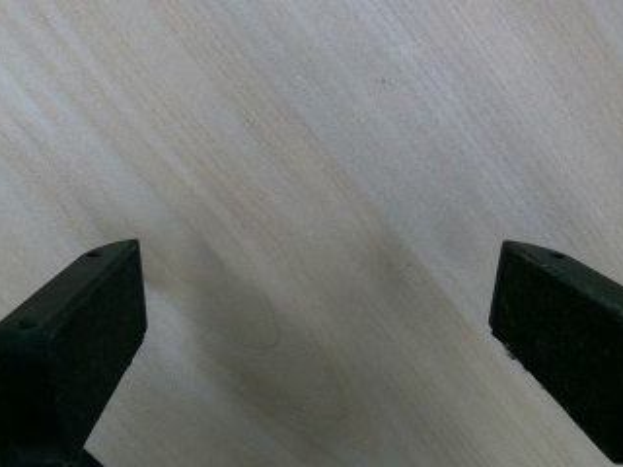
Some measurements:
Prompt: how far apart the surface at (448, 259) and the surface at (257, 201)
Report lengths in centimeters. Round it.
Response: 6 cm.

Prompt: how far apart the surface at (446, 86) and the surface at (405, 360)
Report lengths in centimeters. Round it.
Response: 8 cm.

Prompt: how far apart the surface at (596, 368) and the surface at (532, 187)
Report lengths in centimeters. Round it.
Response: 7 cm.

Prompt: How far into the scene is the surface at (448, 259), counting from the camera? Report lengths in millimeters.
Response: 126 mm.

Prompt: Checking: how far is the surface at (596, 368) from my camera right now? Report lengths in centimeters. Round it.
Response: 7 cm.

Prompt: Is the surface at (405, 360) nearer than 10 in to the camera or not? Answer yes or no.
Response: Yes.

